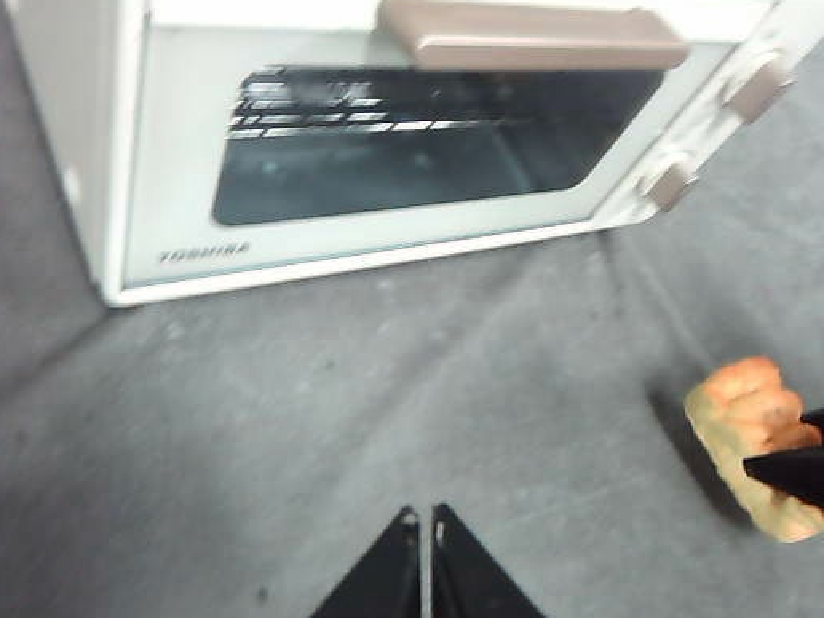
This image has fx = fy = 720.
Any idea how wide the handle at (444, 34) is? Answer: 2.4 cm
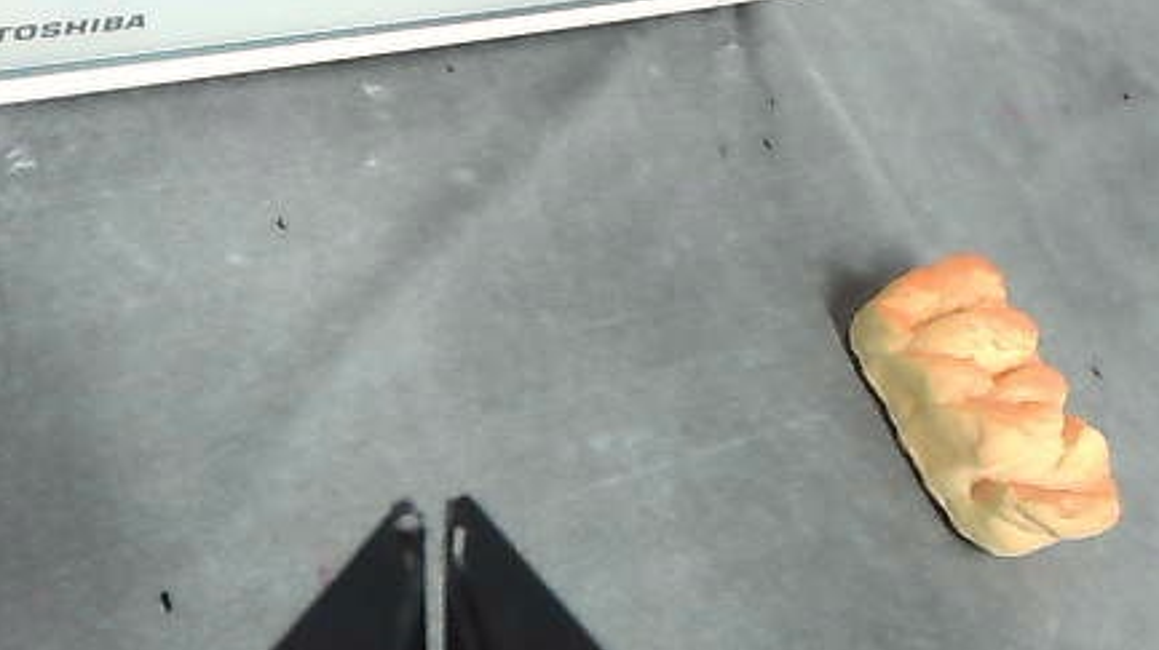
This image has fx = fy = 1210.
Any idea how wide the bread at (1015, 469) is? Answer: 5.7 cm
